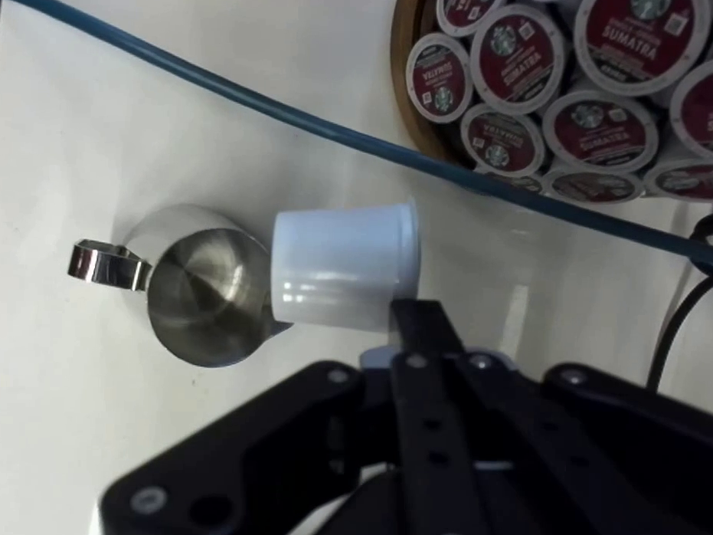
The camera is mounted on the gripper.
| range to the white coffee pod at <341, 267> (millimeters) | 174 |
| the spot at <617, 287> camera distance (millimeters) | 516 |
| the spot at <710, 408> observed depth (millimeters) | 557 |
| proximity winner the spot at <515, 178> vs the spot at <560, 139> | spot at <560, 139> |
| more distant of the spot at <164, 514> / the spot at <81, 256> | spot at <81, 256> |
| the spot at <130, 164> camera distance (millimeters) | 310 |
